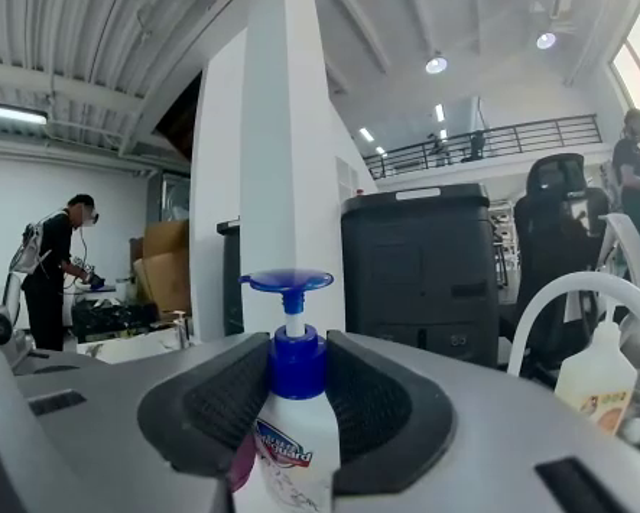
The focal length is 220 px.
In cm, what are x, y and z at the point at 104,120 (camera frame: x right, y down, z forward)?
(-280.0, -169.8, 170.9)

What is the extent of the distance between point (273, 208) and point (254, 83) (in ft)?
1.442

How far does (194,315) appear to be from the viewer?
1.258m

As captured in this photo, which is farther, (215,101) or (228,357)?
(215,101)

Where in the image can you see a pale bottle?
(598,385)

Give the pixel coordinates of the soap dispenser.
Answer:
[292, 458]

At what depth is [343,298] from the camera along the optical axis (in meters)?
0.702

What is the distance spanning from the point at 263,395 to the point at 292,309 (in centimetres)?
4.9

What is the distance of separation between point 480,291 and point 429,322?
0.606 feet

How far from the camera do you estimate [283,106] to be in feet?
1.616

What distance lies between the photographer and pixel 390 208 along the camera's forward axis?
0.659m

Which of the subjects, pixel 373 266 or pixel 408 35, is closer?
pixel 373 266

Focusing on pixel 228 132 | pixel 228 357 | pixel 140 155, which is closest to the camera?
pixel 228 357

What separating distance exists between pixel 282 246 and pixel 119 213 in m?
3.881

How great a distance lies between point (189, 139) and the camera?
2223 mm

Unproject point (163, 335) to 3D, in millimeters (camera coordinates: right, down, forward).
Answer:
(-681, 378, 823)

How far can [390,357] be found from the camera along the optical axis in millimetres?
85

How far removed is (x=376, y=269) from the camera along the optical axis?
28.08 inches

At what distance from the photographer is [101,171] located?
7.721 ft
